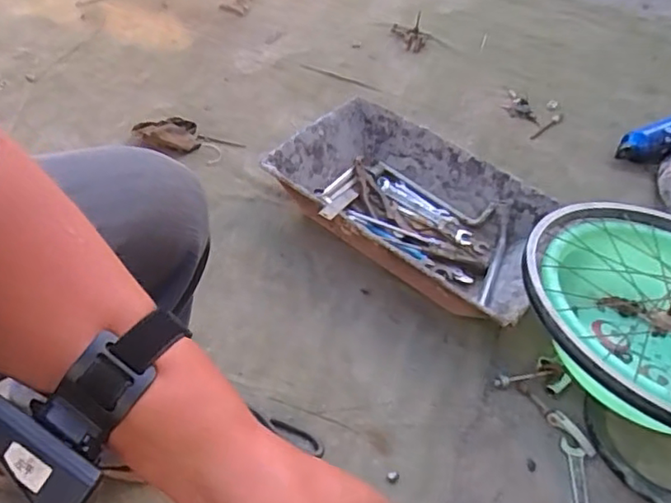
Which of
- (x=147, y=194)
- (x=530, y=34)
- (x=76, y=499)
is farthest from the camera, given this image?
(x=530, y=34)

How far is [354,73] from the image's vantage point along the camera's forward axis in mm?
1441

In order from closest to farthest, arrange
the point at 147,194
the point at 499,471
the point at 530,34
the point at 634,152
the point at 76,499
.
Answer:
the point at 76,499, the point at 147,194, the point at 499,471, the point at 634,152, the point at 530,34

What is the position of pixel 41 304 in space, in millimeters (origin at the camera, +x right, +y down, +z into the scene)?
(-144, 26, 282)

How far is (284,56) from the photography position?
1.444 metres

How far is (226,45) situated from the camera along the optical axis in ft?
4.755

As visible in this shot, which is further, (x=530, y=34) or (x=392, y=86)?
(x=530, y=34)

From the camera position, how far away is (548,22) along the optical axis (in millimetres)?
1677

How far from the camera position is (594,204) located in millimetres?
1010

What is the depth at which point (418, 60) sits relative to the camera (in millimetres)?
1503

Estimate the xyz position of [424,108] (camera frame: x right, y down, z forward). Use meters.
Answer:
(0.194, -0.324, 1.346)

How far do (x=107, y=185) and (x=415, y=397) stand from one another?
607 mm

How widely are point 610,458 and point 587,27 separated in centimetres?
124.4

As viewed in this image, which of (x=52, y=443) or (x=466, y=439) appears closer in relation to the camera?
(x=52, y=443)

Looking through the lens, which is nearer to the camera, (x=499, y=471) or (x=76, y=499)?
(x=76, y=499)

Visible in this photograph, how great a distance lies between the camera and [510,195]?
43.52 inches

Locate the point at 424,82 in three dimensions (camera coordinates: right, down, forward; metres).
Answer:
(0.206, -0.404, 1.424)

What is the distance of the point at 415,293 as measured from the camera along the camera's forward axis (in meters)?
1.024

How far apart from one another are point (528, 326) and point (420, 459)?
0.965 ft

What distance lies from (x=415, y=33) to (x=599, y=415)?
102.4 cm

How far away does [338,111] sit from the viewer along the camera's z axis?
1167mm

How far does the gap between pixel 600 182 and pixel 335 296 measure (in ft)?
2.138

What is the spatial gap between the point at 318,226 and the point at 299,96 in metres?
0.411
